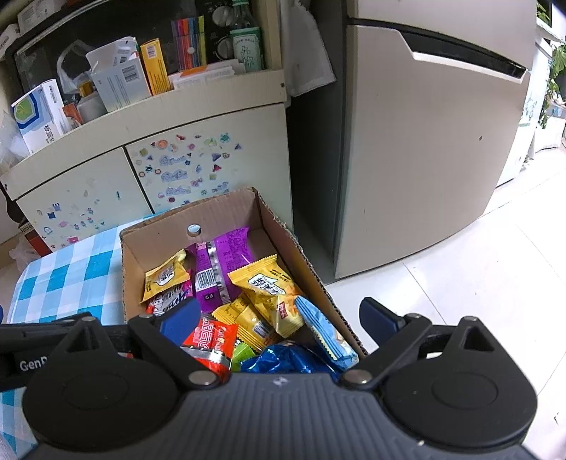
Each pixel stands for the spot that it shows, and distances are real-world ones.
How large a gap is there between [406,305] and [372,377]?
62.7cm

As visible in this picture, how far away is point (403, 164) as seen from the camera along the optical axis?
417 mm

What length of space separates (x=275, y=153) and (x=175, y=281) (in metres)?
0.28

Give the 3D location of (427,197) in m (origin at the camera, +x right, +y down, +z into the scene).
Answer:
(0.321, -0.089, 0.507)

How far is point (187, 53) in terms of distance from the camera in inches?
13.36

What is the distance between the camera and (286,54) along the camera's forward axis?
0.35 m

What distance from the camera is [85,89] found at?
285 millimetres

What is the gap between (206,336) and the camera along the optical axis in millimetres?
211

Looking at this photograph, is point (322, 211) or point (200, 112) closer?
point (200, 112)

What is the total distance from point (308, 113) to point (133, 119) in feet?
1.08

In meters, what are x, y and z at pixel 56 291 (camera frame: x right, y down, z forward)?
(-0.399, 0.093, 0.336)

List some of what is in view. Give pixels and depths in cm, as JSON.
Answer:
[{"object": "beige fridge", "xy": [425, 142], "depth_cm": 39.3}]

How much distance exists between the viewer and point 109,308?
1.022 ft

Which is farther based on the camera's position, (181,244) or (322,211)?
(322,211)

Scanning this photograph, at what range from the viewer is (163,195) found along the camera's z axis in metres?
0.43

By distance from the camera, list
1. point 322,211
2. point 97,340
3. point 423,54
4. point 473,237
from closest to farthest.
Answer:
point 97,340 < point 423,54 < point 322,211 < point 473,237

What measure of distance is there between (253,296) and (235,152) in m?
0.27

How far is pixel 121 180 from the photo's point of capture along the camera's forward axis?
37.9cm
